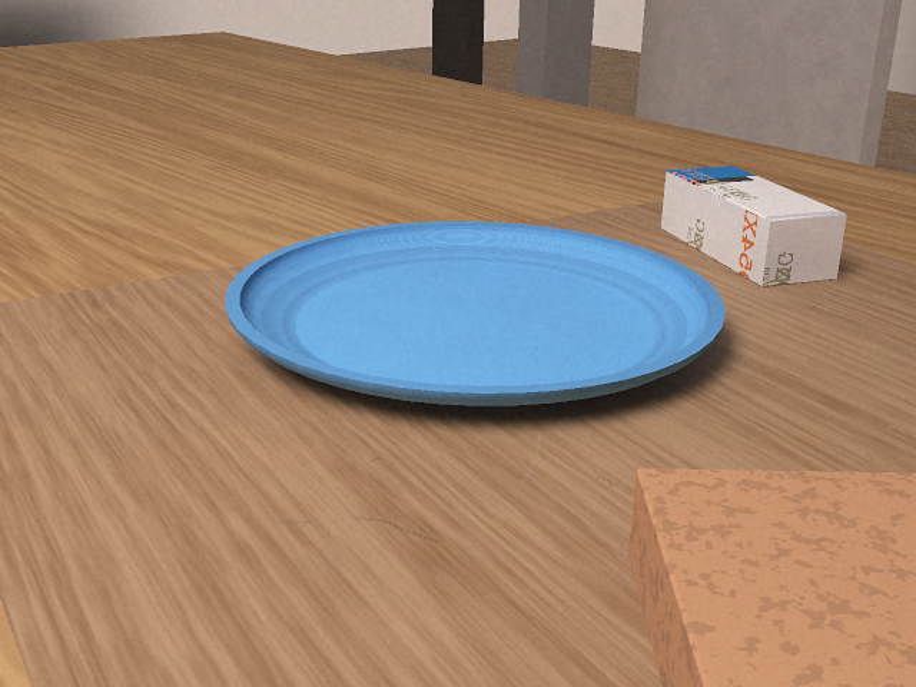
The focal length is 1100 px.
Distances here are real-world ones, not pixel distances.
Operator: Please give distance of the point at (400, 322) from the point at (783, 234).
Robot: 16 centimetres
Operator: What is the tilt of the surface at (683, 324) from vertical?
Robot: 66 degrees
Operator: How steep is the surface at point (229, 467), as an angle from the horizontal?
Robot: 0 degrees
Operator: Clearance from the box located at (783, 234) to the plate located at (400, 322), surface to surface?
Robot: 4 centimetres
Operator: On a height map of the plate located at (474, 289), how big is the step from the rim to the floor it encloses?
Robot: 1 centimetre
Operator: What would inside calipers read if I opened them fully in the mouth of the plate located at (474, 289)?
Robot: 16 centimetres
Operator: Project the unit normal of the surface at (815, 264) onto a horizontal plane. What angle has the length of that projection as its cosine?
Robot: 0 degrees
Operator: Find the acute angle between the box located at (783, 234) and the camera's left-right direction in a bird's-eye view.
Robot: 72 degrees
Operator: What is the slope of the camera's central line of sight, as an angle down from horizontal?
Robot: 22 degrees
